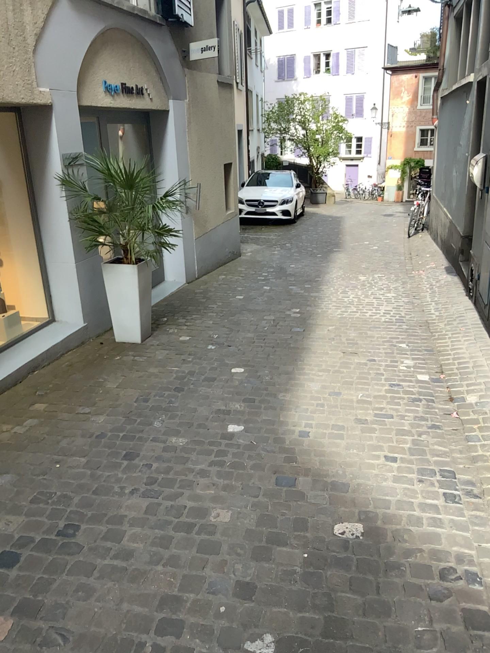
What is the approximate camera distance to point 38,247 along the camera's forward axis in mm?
4574

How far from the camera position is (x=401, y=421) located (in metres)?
3.23

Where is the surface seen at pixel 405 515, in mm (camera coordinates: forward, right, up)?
(2385, 709, -859)

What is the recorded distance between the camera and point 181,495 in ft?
8.34

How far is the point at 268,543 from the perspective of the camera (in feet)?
7.28

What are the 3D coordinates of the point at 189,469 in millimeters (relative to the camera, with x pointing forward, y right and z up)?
(2754, -279, -760)

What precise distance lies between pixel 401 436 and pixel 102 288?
3.05 metres

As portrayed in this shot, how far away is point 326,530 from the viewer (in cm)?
229

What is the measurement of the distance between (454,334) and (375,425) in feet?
6.17

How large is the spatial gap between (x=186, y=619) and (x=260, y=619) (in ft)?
0.83

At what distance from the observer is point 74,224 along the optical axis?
4.50m

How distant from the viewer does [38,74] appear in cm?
394

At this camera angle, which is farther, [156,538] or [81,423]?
[81,423]

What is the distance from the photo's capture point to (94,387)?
373 centimetres

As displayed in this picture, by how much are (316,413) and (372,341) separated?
4.69 feet

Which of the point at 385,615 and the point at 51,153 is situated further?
the point at 51,153

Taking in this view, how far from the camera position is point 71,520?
2355 mm

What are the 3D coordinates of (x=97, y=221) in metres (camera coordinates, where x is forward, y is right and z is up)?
(4.49, -1.21, 0.80)

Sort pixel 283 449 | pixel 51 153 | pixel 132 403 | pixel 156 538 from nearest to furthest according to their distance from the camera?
pixel 156 538
pixel 283 449
pixel 132 403
pixel 51 153

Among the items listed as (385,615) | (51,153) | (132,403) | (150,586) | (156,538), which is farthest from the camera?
(51,153)

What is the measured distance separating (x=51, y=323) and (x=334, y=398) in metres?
2.54

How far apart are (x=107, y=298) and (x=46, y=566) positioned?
2.75m

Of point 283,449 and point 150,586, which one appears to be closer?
point 150,586
